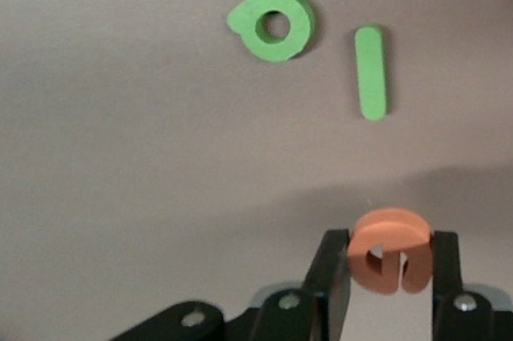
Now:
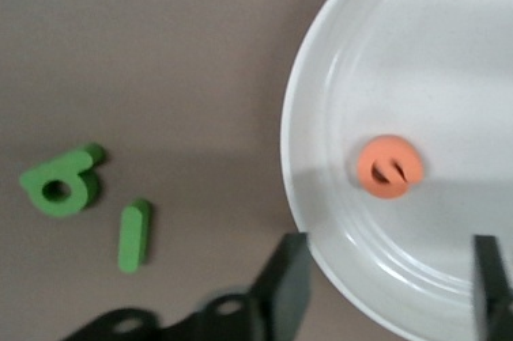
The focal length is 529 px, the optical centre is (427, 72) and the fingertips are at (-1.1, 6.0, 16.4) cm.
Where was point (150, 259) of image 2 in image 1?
[395, 101]
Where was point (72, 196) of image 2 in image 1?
[292, 29]
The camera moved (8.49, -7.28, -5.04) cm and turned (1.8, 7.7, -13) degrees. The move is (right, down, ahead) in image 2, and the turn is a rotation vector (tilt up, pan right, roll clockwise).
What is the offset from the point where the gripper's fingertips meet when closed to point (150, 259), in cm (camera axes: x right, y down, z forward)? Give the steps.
Match in image 1: (395, 101)
Lens distortion: small
Without the rotation = (395, 101) rotated by (-1.8, -7.7, 13) degrees = (315, 102)
Parallax in x = 315 - 150 = 165 px
Pixels from centre = 315 - 427 = -112 px
Depth = (focal length × move right - pixels from centre × move ahead) / parallax = (529 × 8.49 - (-112) × (-5.04)) / 165 = (4491.21 - 564.48) / 165 = 3926.73 / 165 = 23.8 cm
Right of the camera ≈ -12.6 cm
Down from the camera ≈ 8.5 cm
From the fingertips = (right, down, depth) - fingertips = (-12.6, 8.5, 23.8) - (-1.1, 6.0, 16.4) = (-11.5, 2.5, 7.4) cm
Between the fingers? no
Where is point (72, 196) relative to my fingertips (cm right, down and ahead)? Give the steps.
Match in image 1: (292, 29)
Lens distortion: small
Without the rotation = (292, 29) rotated by (-1.8, -7.7, 13) degrees = (226, 5)
Parallax in y = 5 - 196 = -191 px
Pixels from centre = 5 - 72 = -67 px
Depth = (focal length × move down - pixels from centre × move ahead) / parallax = (529 × (-7.28) - (-67) × (-5.04)) / (-191) = (-3851.12 - 337.68) / (-191) = -4188.8 / (-191) = 21.9 cm
Right of the camera ≈ -14.9 cm
Down from the camera ≈ 5.2 cm
From the fingertips = (right, down, depth) - fingertips = (-14.9, 5.2, 21.9) - (-1.1, 6.0, 16.4) = (-13.8, -0.8, 5.5) cm
Between the fingers? no
